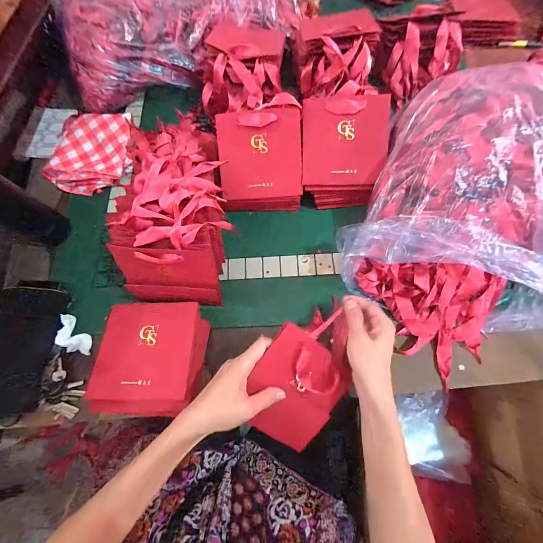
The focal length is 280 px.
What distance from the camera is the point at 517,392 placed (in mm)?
596

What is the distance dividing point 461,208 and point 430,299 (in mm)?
130

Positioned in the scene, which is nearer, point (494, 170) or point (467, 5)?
point (494, 170)

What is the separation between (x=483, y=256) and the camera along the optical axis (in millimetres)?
345

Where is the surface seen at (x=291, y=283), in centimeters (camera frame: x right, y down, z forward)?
(3.4, 2.1, 48.5)

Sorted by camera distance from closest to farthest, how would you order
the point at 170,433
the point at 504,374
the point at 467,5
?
the point at 170,433
the point at 504,374
the point at 467,5

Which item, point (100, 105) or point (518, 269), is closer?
point (518, 269)

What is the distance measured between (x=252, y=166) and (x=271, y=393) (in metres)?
0.36

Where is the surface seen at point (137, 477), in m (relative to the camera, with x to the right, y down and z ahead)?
(-0.141, 0.216, 0.293)

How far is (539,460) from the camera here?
0.54m

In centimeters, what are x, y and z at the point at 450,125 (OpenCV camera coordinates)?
(24.5, -20.0, 38.3)

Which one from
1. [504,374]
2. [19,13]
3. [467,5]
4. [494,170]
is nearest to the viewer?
[494,170]

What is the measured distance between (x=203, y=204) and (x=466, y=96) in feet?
1.31

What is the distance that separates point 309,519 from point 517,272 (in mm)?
448

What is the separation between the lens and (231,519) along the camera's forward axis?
1.270 feet

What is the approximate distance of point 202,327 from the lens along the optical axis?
0.44 meters

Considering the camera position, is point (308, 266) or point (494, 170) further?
point (308, 266)

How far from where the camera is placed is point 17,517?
2.594 ft

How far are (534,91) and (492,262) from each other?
272mm

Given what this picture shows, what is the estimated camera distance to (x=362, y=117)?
0.46 metres

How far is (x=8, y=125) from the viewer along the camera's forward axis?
1.675 ft

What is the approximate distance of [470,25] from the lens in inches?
26.11

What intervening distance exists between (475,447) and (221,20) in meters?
1.11
